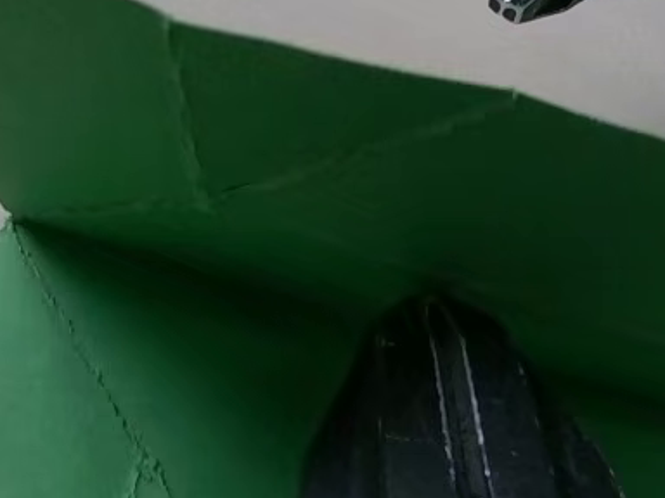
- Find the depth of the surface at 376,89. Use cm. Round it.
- 6 centimeters
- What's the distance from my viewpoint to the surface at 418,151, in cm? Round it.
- 7 centimeters
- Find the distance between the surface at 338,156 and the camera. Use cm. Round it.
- 7 centimeters
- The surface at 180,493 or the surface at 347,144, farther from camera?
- the surface at 180,493
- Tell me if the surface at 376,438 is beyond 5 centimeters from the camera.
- yes
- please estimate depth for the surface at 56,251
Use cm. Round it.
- 11 centimeters
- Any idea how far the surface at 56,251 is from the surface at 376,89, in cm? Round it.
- 7 centimeters
